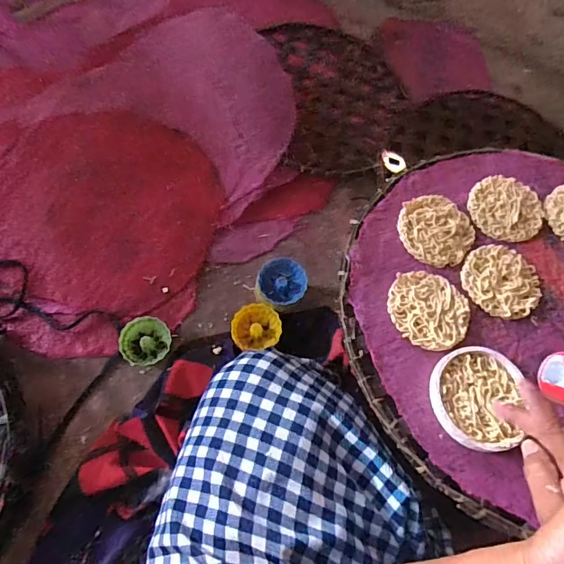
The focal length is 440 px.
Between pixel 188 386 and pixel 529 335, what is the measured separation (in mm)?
384

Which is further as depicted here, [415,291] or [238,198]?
[238,198]

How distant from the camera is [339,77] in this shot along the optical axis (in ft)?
2.635

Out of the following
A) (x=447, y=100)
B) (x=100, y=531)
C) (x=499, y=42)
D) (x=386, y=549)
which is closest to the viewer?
(x=386, y=549)

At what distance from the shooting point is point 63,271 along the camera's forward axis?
0.615m

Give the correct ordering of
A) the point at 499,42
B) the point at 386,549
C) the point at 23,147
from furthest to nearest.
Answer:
the point at 499,42, the point at 23,147, the point at 386,549

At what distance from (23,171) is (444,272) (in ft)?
1.972

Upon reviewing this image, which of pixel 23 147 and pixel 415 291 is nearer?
pixel 415 291

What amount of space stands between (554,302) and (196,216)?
1.544ft

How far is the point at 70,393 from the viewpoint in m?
0.554

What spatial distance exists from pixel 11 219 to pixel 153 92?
295mm

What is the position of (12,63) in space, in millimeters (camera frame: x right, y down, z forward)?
(-440, -356, 722)

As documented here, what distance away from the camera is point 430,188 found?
470 millimetres

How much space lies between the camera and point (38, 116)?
0.685m

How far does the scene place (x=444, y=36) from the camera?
0.885 meters

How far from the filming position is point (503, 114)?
2.616 ft

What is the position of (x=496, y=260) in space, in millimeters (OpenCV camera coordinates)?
(213, -22, 439)

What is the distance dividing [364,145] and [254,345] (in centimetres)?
40.1

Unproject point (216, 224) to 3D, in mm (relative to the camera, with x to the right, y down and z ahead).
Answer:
(-98, -86, 662)

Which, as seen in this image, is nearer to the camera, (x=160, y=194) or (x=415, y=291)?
(x=415, y=291)

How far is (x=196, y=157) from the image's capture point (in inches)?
27.09

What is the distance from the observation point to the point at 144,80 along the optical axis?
2.385 ft

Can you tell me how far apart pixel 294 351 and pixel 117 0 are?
686 mm
